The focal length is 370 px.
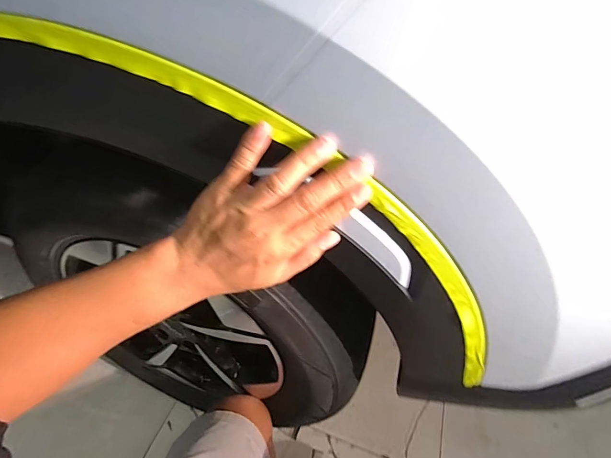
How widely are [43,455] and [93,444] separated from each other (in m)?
0.101

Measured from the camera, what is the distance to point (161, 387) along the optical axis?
794 mm

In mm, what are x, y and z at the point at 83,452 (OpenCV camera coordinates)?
(-479, 479, 824)

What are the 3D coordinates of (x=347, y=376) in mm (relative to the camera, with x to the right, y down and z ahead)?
(62, 215, 558)

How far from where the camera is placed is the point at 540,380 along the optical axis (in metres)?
0.420

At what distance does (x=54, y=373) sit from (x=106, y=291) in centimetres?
7.2

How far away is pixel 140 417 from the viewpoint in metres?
0.859

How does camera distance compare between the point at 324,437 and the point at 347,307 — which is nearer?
the point at 347,307

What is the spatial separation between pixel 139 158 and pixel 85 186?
0.297 ft

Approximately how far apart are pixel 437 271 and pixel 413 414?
0.688 meters

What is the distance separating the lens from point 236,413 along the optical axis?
634 millimetres

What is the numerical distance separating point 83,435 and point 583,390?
944 mm

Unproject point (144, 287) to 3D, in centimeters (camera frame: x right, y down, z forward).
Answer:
(-12.2, 4.3, 28.0)

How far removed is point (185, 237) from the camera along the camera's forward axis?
0.951 feet

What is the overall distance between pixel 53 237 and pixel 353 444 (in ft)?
2.377

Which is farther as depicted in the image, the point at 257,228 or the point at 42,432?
the point at 42,432

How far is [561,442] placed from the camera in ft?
2.780

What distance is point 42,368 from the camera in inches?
10.48

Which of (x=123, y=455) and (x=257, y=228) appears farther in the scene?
(x=123, y=455)

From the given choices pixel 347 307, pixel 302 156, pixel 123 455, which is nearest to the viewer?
pixel 302 156

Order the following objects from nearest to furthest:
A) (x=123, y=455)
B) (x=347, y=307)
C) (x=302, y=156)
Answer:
(x=302, y=156), (x=347, y=307), (x=123, y=455)

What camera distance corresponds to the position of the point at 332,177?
25.7 cm

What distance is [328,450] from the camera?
0.828 meters
